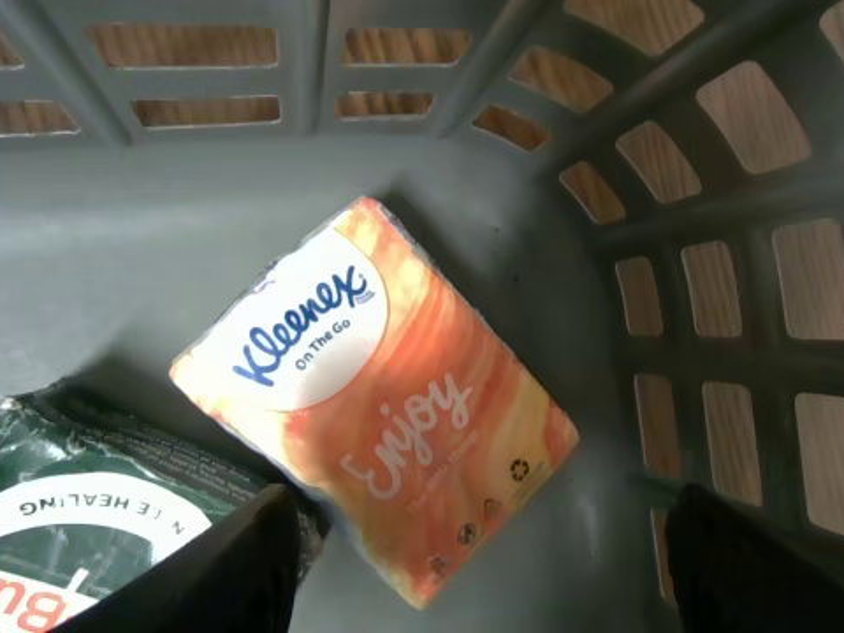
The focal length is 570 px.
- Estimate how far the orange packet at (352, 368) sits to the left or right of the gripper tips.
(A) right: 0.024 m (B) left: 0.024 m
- (B)
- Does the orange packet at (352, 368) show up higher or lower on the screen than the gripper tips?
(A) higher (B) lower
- (A)
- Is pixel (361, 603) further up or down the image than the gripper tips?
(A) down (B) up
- (A)
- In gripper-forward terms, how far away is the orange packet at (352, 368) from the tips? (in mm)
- 26 mm.
